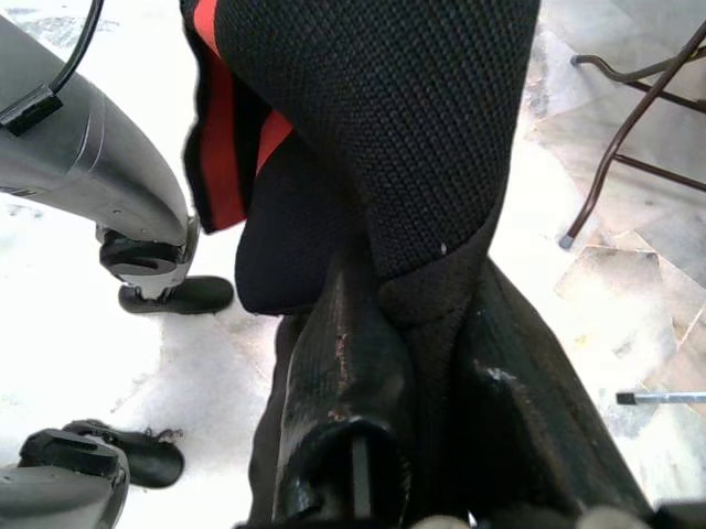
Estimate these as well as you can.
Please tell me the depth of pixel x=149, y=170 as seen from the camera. 35.2 cm or so.
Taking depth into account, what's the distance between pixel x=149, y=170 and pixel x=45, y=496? About 24.1 cm.
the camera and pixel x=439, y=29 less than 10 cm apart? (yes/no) Yes.
